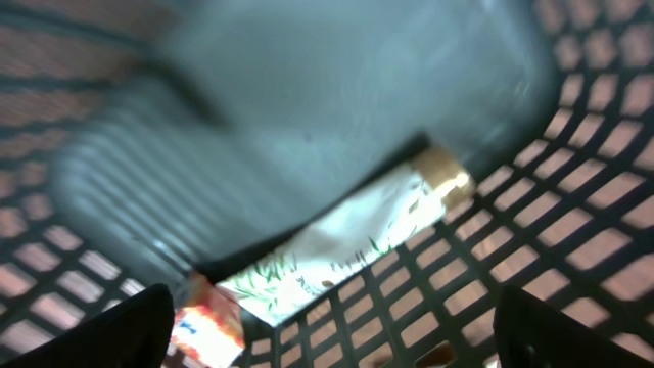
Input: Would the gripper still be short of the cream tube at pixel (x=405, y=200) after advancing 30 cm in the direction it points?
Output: no
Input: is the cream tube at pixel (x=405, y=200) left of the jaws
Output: no
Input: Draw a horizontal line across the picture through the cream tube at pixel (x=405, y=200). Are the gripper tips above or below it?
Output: below
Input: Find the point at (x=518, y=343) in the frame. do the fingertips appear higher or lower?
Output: higher
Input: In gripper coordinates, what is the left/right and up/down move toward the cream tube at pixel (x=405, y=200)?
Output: 5.6 cm to the right and 4.3 cm down
